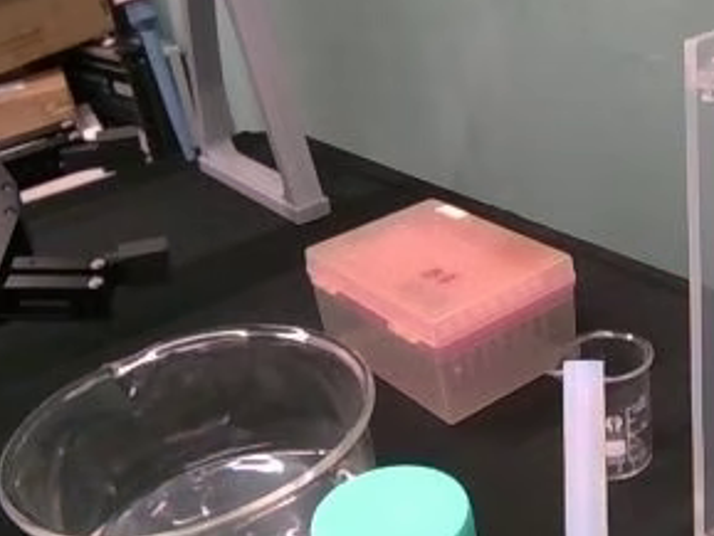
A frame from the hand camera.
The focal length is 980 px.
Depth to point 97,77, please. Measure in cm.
186.9 cm

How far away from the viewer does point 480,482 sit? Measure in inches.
15.8 in

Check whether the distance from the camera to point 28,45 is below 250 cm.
Yes

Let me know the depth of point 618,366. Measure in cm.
39.1 cm

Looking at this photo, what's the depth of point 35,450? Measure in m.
0.271 m

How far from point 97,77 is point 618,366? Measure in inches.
64.2 in

